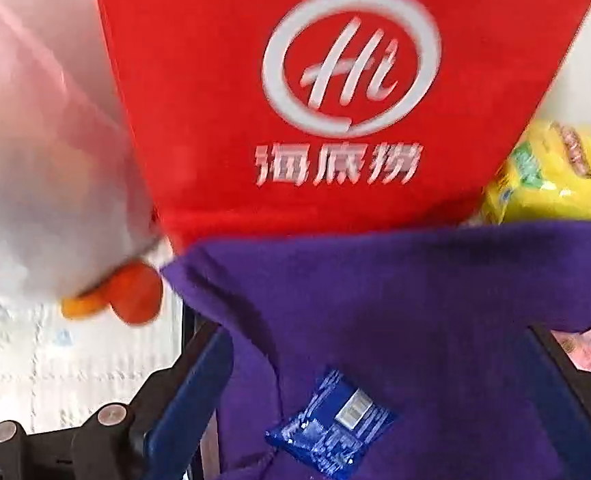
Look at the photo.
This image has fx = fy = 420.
Range to pixel [398, 429]?
Answer: About 9.1 in from the camera.
Range to the purple cloth at [417, 289]?
Answer: About 11.2 in from the camera.
Range to the blue packet at [330, 425]?
Answer: About 8.6 in from the camera.
Range to pixel [434, 88]?
Answer: About 7.7 in from the camera.
Range to pixel [246, 379]?
Answer: About 9.6 in from the camera.
Range to pixel [446, 472]?
Answer: About 8.4 in from the camera.
how far away is pixel [125, 20] from pixel [101, 320]
Answer: Best guess: 7.9 in.
